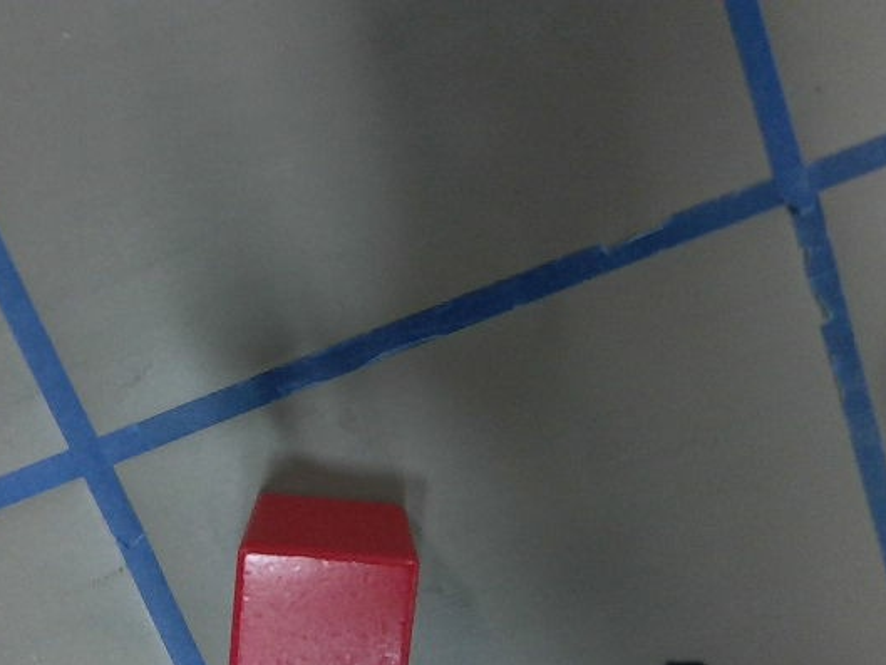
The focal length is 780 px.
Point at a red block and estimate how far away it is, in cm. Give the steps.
Pixel: (327, 573)
Edge pixels: (234, 599), (413, 614)
Size in pixels = √((413 − 234)² + (614 − 599)²) = 180 px
Actual size ≈ 4.8 cm
Depth = focal length × actual size / size in pixels = 780 × 4.8 / 180 = 20.8 cm
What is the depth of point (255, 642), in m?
0.21
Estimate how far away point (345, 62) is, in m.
0.23
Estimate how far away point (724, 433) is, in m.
0.25
